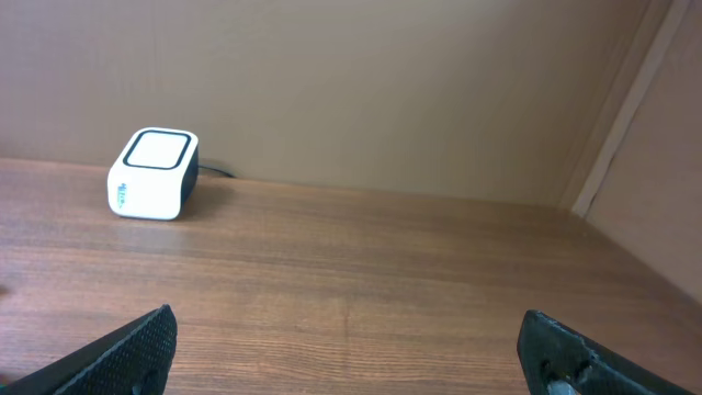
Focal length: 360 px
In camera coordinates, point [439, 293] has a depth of 41 cm.
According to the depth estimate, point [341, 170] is 64 cm from the camera.
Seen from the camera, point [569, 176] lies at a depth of 69 cm.
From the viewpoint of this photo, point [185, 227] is 46 cm away.
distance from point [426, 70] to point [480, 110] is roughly 12 cm
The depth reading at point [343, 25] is 54 cm.
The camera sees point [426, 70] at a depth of 58 cm.
